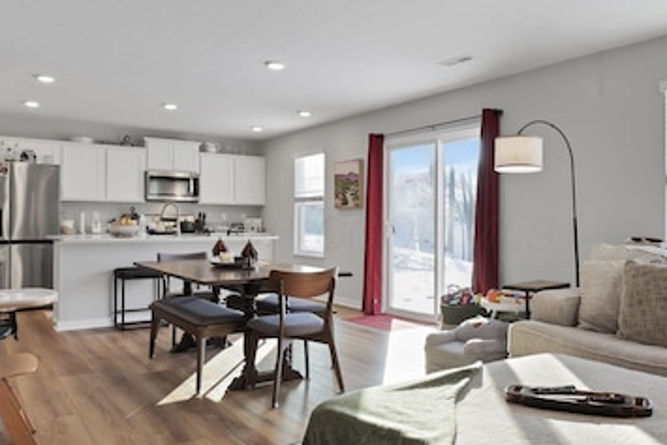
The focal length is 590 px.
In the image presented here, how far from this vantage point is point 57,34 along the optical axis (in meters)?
4.72

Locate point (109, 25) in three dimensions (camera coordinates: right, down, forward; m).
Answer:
(-1.50, -1.36, 4.42)

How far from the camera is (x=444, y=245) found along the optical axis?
6.19 metres

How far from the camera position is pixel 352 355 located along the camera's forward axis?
4.74m

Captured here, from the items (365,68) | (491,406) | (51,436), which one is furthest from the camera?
(365,68)

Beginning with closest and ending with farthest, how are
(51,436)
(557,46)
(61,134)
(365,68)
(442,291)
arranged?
(51,436) < (557,46) < (365,68) < (442,291) < (61,134)

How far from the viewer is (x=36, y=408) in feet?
12.0

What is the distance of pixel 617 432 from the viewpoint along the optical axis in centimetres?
155

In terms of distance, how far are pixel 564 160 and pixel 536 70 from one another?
868mm

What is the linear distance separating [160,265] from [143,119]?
4.05 m

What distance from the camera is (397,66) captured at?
5.11 metres

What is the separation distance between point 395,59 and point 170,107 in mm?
3456

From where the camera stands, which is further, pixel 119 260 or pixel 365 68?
pixel 119 260

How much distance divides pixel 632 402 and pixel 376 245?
17.2ft

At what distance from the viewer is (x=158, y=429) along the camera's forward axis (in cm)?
322

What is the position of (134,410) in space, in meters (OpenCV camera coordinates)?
(-1.09, 1.06, 3.56)

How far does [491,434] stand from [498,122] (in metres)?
4.15

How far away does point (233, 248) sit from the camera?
22.6 feet

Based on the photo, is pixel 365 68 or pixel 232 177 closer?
pixel 365 68

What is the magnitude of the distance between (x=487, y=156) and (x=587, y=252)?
1.36m

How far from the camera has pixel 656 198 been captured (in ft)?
13.0

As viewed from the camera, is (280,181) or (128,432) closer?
(128,432)

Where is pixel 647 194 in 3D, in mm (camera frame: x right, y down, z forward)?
(2297, -209, 4006)
